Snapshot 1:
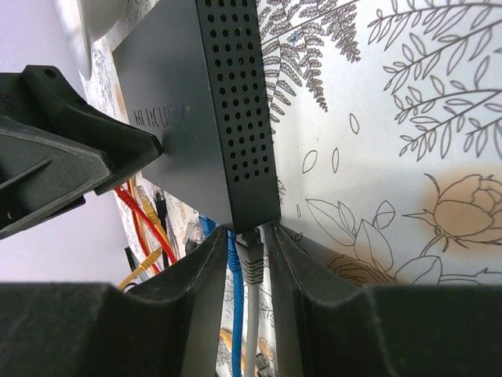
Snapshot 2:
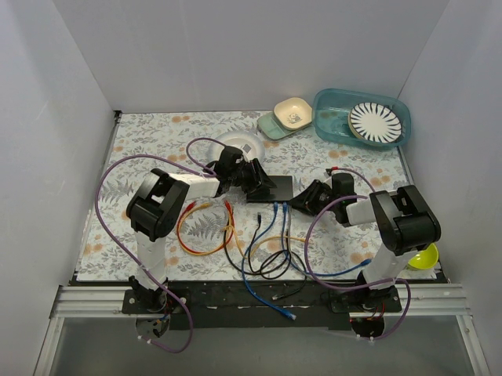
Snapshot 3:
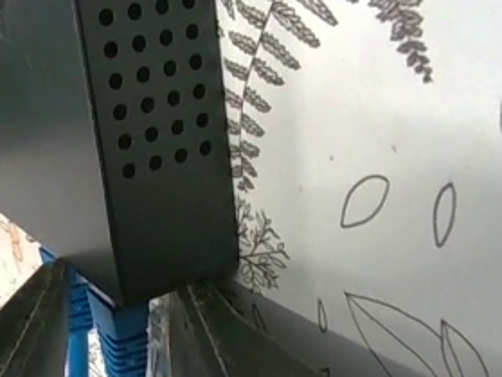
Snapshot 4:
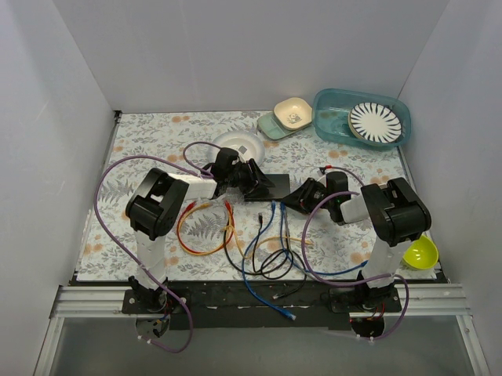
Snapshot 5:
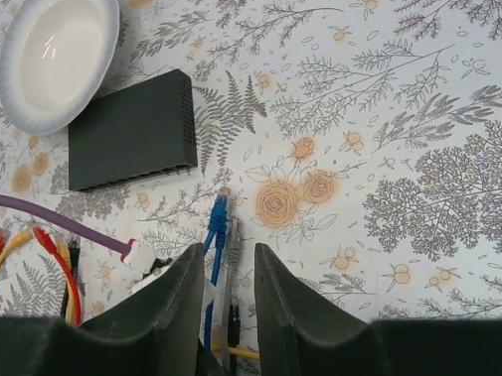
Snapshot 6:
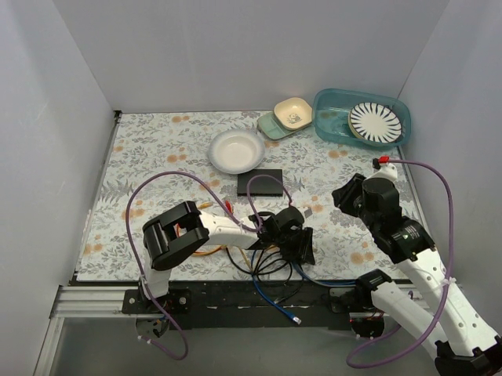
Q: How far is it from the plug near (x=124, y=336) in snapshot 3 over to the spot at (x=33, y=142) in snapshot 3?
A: about 45 millimeters
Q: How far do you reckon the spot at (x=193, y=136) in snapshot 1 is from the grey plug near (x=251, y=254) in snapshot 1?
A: about 62 millimeters
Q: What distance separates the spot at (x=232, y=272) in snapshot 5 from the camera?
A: about 364 millimeters
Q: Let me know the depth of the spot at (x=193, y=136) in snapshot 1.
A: about 140 millimeters
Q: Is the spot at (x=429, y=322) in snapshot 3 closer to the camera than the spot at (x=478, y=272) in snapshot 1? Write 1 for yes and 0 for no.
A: 0
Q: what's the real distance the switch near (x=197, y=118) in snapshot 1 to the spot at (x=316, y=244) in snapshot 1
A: about 73 millimeters
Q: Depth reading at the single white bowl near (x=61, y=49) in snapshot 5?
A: about 497 millimeters
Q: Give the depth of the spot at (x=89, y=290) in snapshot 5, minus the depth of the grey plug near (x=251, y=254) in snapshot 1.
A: 282 millimeters
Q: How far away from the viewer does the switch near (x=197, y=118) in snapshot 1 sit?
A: about 132 millimeters
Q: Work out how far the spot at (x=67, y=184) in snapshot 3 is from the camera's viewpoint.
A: about 126 millimeters
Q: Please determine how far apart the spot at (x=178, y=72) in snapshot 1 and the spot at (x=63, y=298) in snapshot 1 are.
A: about 120 millimeters
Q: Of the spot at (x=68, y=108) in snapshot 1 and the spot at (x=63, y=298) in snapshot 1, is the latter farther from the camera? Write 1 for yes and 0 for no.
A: 0
